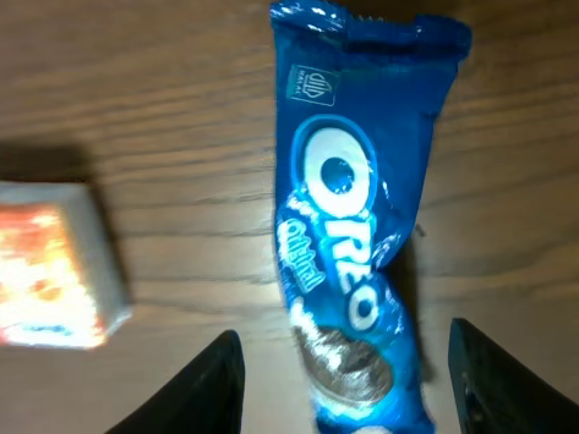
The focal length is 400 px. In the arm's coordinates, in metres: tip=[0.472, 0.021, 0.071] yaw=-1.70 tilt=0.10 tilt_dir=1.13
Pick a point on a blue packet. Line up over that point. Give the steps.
Blue packet: at (366, 72)
Spot straight below the gripper: (346, 270)
Offset right in the picture ≈ 0.004 m
Offset up in the picture ≈ 0.062 m
Picture right, in the arm's axes = (cos(yaw), sin(yaw)) = (cos(-1.70), sin(-1.70)) = (-0.129, -0.992)
Picture up, in the arm's axes = (-sin(yaw), cos(yaw)) = (0.992, -0.129)
Move = offset right * picture right + offset up * picture up = 0.004 * (-0.129, -0.992) + 0.062 * (0.992, -0.129) = (0.061, -0.012) m
Goal = tip + move = (0.472, 0.021) + (0.061, -0.012) = (0.533, 0.009) m
Length of the move = sqrt(0.061^2 + (-0.012)^2) = 0.062 m
Already lined up (within 0.02 m)? 0.062 >= 0.02, so no
